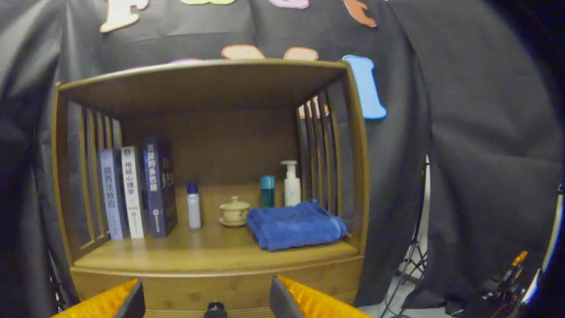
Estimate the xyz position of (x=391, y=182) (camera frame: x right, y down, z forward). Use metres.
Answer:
(0.469, 0.095, 0.973)

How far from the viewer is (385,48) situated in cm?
104.2

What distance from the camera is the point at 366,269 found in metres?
1.00

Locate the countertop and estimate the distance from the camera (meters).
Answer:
(187, 251), 0.423 meters

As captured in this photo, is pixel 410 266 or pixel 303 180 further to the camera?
pixel 410 266

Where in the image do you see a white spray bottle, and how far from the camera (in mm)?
(193, 204), 591 mm

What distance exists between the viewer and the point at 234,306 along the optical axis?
34.5 cm

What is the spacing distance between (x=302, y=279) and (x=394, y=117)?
2.892ft

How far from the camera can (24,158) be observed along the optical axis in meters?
0.47

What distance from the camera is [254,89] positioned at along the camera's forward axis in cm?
56.8

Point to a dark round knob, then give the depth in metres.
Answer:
[215, 313], 0.307 metres

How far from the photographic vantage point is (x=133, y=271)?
1.036 ft

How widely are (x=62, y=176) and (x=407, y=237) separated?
1.32 meters

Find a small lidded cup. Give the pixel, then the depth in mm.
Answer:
(235, 211), 603 mm

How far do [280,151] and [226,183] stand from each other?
19.9 cm

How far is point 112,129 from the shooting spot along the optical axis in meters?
0.55

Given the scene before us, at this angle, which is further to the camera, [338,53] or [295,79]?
[338,53]

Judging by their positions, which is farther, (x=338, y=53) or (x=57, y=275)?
(x=338, y=53)

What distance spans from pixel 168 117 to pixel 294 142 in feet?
1.30

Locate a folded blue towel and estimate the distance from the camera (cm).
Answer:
(295, 225), 46.4 cm

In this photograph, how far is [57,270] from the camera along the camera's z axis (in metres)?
0.51

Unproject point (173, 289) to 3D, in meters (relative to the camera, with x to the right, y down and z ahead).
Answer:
(-0.164, 0.244, 0.321)

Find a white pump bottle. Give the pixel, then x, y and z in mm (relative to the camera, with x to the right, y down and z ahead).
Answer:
[291,183], at (27, 75, 677)
